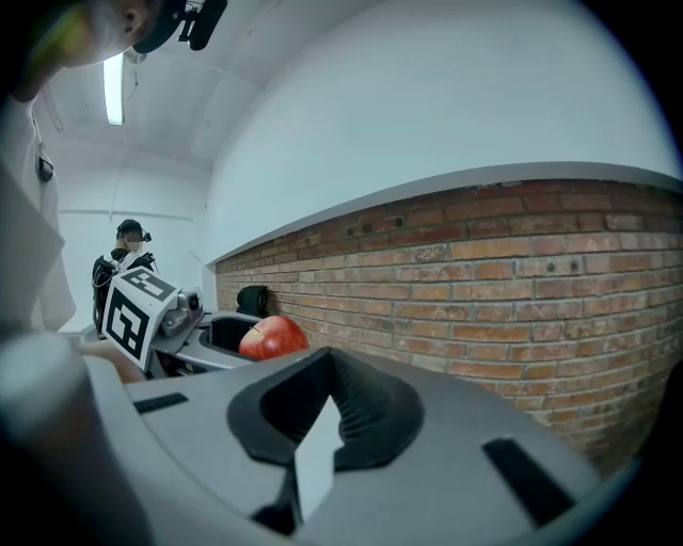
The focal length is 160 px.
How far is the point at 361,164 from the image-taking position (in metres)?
0.409

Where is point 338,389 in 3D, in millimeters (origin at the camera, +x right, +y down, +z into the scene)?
(0, 78, 93)

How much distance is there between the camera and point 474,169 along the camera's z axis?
0.248 m

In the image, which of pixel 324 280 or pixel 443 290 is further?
pixel 324 280

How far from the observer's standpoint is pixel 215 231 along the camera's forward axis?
58.15 inches

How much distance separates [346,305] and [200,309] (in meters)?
0.510

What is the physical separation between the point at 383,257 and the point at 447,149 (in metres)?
0.356

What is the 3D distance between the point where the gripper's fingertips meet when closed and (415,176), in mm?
398

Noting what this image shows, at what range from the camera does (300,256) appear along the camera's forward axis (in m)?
0.791

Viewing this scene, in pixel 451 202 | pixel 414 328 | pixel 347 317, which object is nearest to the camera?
pixel 451 202

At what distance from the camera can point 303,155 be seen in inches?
22.04

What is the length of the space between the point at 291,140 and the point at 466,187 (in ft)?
2.411

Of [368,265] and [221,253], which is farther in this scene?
[221,253]

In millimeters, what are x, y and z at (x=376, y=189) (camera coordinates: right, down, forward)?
(98, -215, 388)

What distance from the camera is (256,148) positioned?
0.859 metres

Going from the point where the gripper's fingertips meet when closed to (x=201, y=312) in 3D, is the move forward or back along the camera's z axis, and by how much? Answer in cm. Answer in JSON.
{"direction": "forward", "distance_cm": 6.3}

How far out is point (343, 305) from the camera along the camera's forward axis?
2.087ft

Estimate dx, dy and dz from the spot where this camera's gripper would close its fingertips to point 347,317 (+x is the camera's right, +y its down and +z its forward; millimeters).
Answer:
(42, 125, 516)

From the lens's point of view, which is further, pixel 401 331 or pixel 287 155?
pixel 287 155

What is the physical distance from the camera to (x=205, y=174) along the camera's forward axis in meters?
1.921

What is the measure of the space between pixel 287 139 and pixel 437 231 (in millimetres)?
782

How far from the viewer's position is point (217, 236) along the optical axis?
55.02 inches

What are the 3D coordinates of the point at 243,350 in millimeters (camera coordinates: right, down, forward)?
(-98, 81, 144)

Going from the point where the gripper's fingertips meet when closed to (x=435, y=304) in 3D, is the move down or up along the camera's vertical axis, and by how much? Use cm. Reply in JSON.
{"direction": "down", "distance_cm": 4.2}

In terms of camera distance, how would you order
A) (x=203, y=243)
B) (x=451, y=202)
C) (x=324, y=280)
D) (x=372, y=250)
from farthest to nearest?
1. (x=203, y=243)
2. (x=324, y=280)
3. (x=372, y=250)
4. (x=451, y=202)

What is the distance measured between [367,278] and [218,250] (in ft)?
4.987

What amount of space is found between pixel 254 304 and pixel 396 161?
2.977 feet
